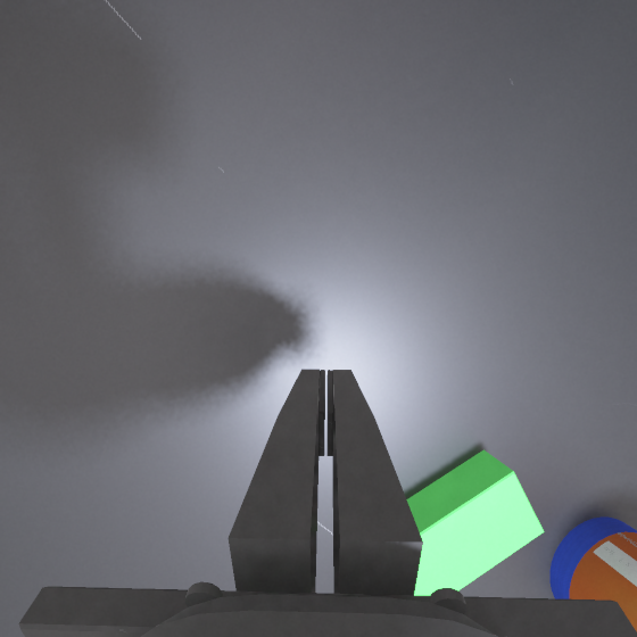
The spot at (452, 256) is how far from the camera? No need to be exact. Answer in a sentence.
Answer:
The depth is 207 millimetres.
is the block at (470, 522) further away than 300 millimetres from cam
Answer yes or no.
Answer:
No
How far from the camera would you say the spot at (148, 32) is? No need to be exact. Tell me briefly.
Answer:
Roughly 174 millimetres from the viewpoint.
I'd like the distance from the camera to the spot at (261, 154). No need to be exact. Tell me briefly.
Answer:
Depth: 187 millimetres.
how far between the spot at (261, 154) and the block at (470, 522)
No need to be exact. Answer in a sentence.
Answer:
My estimate is 218 millimetres.
How far back from the lens is the spot at (269, 203)? No need to be exact. Tell me briefly.
Answer:
Maybe 189 millimetres.
Would you say the spot at (1, 355) lies more than 400 millimetres from where the camera is? Answer yes or no.
Answer:
No
How far is the spot at (287, 71) from me, looking through this camera? No need to be exact. Tell me briefly.
Answer:
Maybe 185 millimetres.
